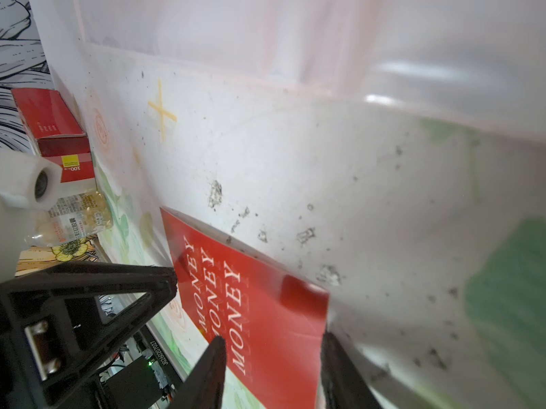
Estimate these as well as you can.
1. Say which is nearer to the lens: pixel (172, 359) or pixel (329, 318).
It looks like pixel (329, 318) is nearer.
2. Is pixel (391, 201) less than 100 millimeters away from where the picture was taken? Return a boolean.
true
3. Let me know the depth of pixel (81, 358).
I'd estimate 132 millimeters.
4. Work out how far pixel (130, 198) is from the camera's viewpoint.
It's about 224 millimeters away.
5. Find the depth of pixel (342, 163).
Close to 69 millimeters.
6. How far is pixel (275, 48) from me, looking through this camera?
Close to 71 millimeters.
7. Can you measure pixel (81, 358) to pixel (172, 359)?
I get 206 millimeters.
